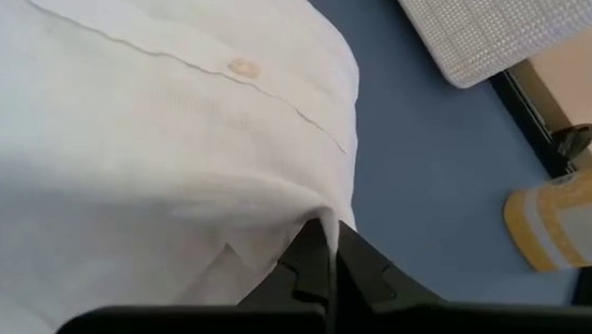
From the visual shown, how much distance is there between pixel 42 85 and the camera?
5.62 inches

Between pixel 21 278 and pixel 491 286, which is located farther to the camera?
pixel 491 286

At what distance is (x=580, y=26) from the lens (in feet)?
0.872

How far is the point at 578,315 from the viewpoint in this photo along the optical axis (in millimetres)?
35

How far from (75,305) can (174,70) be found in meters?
0.112

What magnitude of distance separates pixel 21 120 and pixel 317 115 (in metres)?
0.133

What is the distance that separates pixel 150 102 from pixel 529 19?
28.7 cm

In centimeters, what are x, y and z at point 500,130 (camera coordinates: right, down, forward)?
(24.0, -4.3, 41.3)

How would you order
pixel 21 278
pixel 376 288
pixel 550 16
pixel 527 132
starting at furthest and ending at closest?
pixel 527 132 > pixel 550 16 > pixel 21 278 > pixel 376 288

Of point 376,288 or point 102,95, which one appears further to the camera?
point 102,95

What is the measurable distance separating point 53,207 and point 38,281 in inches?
1.15

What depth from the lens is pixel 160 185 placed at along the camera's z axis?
0.141 metres

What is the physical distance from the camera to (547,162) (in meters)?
0.411

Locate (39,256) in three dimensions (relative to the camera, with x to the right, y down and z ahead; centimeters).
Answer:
(-10.2, 3.5, 13.2)

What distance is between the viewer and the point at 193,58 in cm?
17.5

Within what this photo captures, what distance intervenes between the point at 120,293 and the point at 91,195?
4.2 cm

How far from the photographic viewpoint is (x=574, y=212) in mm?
290

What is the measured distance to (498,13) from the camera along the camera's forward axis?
0.288 m

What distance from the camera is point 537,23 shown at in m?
0.273

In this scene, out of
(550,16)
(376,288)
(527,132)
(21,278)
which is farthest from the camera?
(527,132)

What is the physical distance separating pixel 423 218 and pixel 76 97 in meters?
0.253

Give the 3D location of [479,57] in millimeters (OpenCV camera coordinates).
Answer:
(163, -97, 312)
